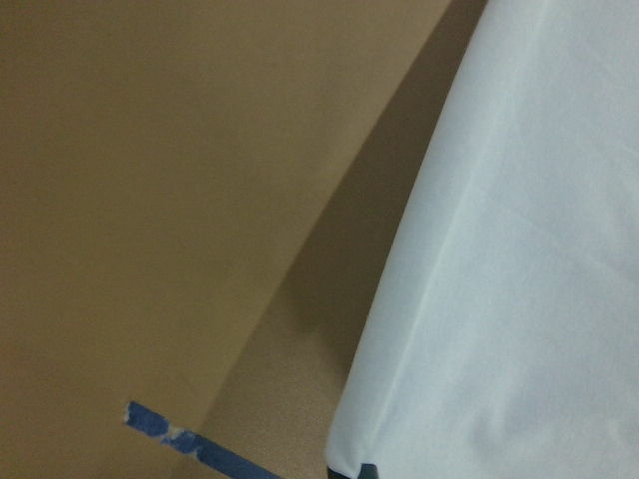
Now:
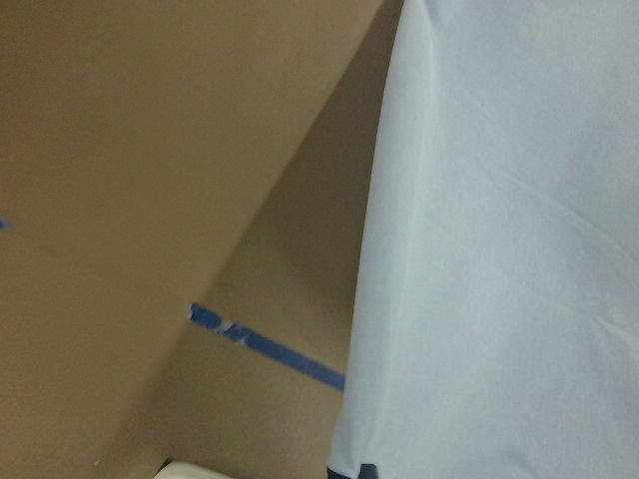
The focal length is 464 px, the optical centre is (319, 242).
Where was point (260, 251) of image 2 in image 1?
[224, 338]
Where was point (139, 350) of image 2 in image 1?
[57, 461]
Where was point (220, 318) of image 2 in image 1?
[166, 423]
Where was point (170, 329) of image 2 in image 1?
[99, 435]
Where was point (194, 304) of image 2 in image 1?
[133, 403]
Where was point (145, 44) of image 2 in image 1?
[90, 66]
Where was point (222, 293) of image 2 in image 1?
[171, 391]
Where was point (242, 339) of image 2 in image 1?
[194, 452]
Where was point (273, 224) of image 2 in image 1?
[243, 302]
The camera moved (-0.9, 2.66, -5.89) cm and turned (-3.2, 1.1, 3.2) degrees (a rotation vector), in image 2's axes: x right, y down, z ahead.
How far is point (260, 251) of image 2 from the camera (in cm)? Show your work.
Match in image 1: (224, 338)
Lens distortion: small
Without the rotation = (224, 338) rotated by (3.2, -1.1, -3.2) degrees = (220, 317)
Disparity in y = 317 - 251 = 66 px
Pixels from centre = 317 - 242 = 75 px
Depth = (focal length * move down - pixels from centre * move ahead) / disparity = (464 * 2.66 - 75 * (-5.89)) / 66 = (1234.24 - (-441.75)) / 66 = 1675.99 / 66 = 25.4 cm
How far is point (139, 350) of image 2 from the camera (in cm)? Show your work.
Match in image 1: (57, 461)
Lens distortion: small
Without the rotation = (57, 461) rotated by (3.2, -1.1, -3.2) degrees = (64, 446)
Disparity in y = 446 - 350 = 96 px
Pixels from centre = 446 - 242 = 204 px
Depth = (focal length * move down - pixels from centre * move ahead) / disparity = (464 * 2.66 - 204 * (-5.89)) / 96 = (1234.24 - (-1201.56)) / 96 = 2435.8 / 96 = 25.4 cm
